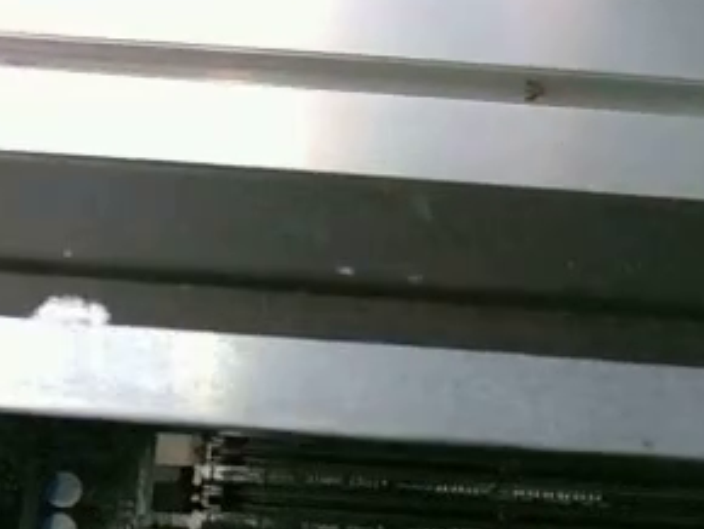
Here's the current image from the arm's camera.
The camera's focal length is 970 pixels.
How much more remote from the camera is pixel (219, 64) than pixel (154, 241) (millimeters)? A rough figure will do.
191 mm
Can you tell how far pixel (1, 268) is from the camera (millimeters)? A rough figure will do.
73 mm
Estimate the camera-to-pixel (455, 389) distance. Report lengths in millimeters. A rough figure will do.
68 mm
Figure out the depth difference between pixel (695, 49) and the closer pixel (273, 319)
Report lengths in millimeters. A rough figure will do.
178 mm
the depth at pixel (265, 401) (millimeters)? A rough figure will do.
69 mm
